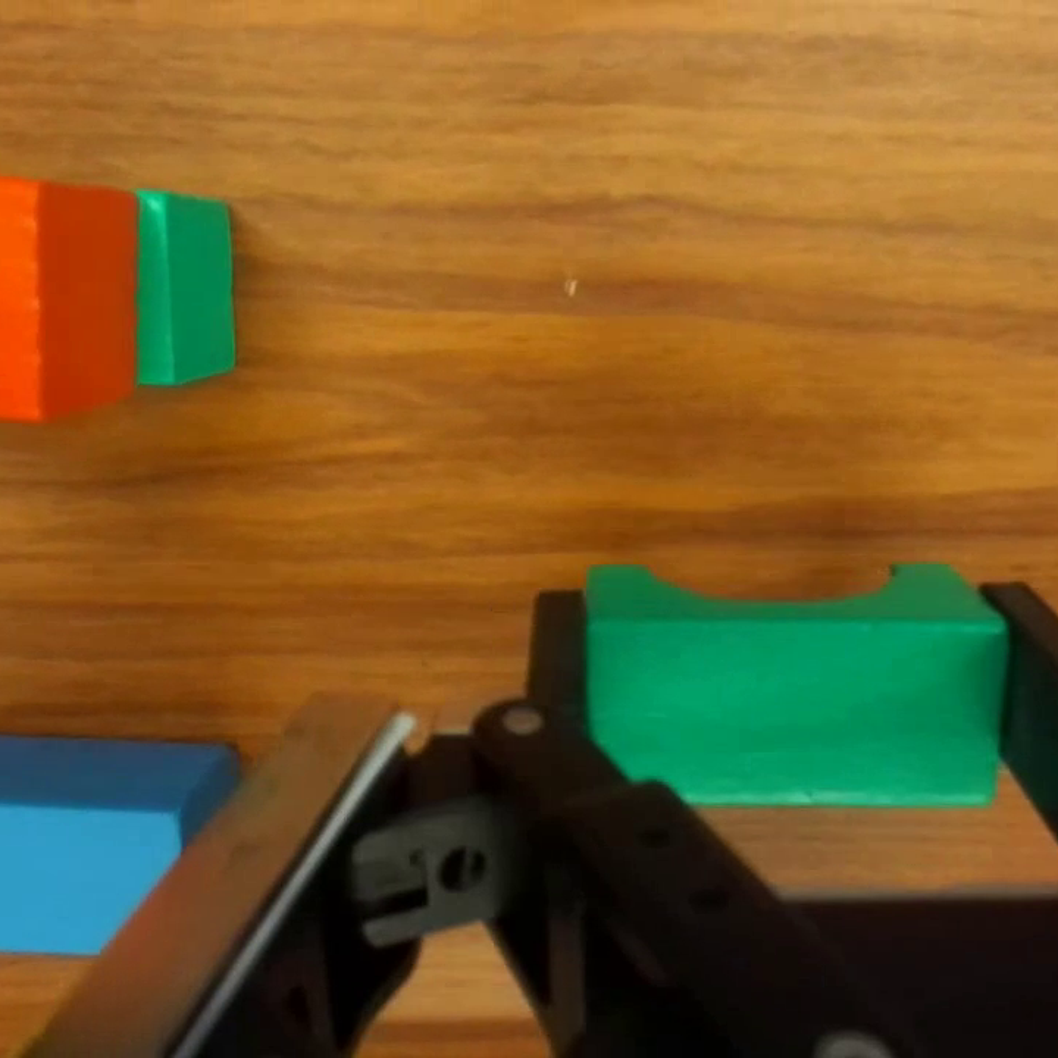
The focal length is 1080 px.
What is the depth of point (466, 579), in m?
0.21
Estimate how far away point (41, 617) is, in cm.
21.5
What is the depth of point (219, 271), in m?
0.19
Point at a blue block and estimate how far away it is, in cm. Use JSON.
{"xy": [9, 875], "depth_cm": 18.6}
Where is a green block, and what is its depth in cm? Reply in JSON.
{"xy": [794, 711], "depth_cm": 15.6}
